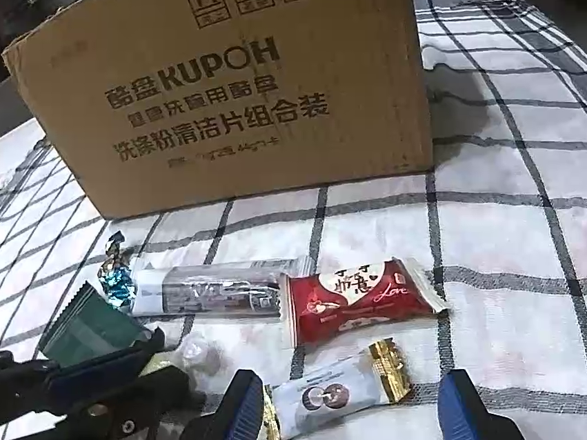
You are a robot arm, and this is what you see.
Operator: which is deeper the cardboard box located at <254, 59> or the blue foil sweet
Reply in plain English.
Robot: Of the cardboard box located at <254, 59> and the blue foil sweet, the more distant from the viewpoint is the blue foil sweet.
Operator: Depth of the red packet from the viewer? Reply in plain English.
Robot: The distance between the camera and the red packet comes out to 6.5 inches.
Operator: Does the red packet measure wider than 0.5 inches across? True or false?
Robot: true
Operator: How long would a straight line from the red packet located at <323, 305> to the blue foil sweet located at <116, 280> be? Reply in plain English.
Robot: Going straight from the red packet located at <323, 305> to the blue foil sweet located at <116, 280> covers 5.0 inches.
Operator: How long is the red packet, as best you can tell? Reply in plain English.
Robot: In real life, the red packet is about 2.5 inches long.
